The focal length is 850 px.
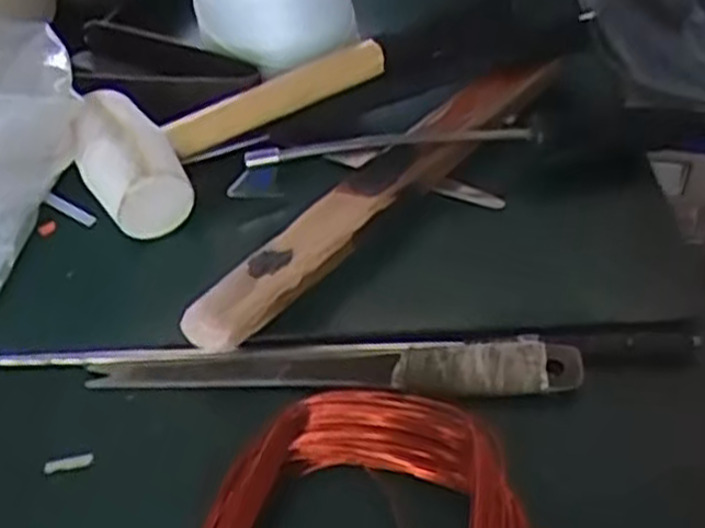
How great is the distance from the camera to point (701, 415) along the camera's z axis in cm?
34.1

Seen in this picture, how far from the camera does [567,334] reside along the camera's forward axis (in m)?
0.374

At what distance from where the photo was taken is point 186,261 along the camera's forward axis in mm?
454

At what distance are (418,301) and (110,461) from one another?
254mm

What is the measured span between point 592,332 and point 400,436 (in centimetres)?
10.5

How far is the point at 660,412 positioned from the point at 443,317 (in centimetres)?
22.5

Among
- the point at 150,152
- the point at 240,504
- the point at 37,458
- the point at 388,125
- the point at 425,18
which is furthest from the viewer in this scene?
the point at 425,18

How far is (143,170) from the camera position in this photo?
0.412 metres

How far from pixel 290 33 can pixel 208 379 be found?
0.797ft

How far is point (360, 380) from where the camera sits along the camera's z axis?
36.4 centimetres

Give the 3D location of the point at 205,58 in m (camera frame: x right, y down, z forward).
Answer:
(-0.086, -0.121, 0.504)

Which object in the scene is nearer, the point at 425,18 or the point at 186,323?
the point at 186,323

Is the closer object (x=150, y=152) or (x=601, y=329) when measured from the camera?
(x=601, y=329)

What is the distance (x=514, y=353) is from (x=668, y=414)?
0.220 feet

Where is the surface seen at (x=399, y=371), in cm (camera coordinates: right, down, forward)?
(2.0, 4.6, 36.1)

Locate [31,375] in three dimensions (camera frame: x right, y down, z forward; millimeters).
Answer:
(-142, 49, 382)

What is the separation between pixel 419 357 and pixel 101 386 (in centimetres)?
14.0

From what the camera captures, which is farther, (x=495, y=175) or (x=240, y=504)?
(x=495, y=175)

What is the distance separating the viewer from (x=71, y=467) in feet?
1.155

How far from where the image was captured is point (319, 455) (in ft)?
1.112

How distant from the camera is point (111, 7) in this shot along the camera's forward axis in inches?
23.71

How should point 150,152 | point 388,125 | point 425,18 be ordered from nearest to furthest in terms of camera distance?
point 150,152 → point 388,125 → point 425,18

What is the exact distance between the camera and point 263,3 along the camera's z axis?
50.3 centimetres
